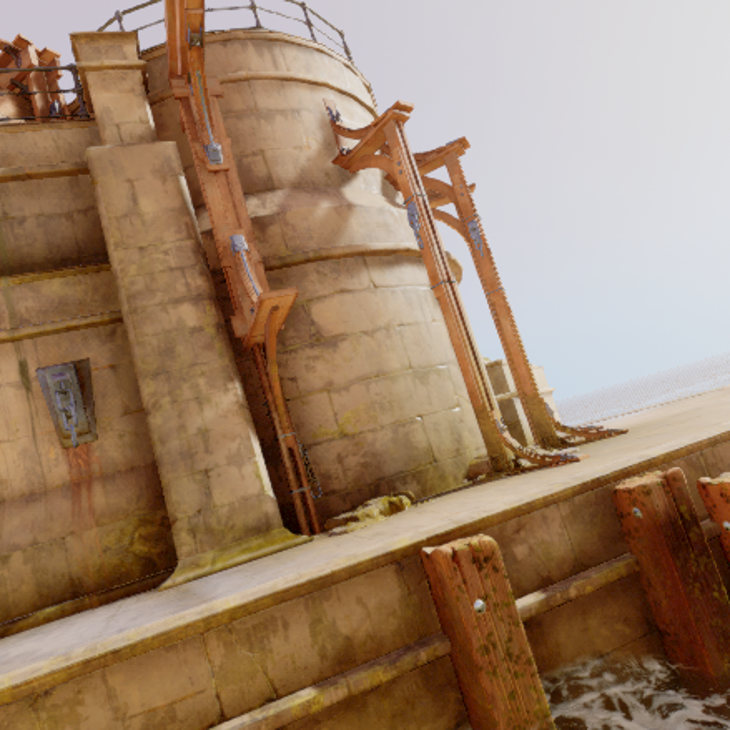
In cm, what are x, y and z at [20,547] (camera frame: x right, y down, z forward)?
(-343, 182, 506)

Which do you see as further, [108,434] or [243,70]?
[243,70]

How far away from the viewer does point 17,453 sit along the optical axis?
18.4 ft

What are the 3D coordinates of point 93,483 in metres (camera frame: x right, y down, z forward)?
(-3.02, 1.32, 5.73)

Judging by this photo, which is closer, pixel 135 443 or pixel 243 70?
pixel 135 443

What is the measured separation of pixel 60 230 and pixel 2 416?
2419 millimetres

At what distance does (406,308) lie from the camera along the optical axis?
7333 mm

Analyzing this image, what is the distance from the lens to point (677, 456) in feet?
15.5

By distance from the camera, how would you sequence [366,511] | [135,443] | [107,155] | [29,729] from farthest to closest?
[107,155] > [135,443] > [366,511] > [29,729]

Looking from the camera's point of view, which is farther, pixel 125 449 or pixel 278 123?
pixel 278 123

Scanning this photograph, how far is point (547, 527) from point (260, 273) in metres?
4.06

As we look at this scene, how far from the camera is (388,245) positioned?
24.0 ft

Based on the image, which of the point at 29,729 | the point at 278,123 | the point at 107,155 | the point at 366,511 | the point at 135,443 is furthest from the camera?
the point at 278,123

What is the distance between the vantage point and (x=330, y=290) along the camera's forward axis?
684 cm

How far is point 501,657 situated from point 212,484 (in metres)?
3.38

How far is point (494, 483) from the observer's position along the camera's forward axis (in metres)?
6.01

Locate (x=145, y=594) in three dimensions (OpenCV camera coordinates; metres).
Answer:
(-2.14, 2.23, 4.99)

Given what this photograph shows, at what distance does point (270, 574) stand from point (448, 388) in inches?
155

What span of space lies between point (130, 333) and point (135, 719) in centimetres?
402

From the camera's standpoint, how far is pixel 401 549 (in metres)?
3.76

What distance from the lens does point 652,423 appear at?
25.6 feet

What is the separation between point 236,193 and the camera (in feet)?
20.8

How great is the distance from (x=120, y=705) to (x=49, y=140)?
6708 mm
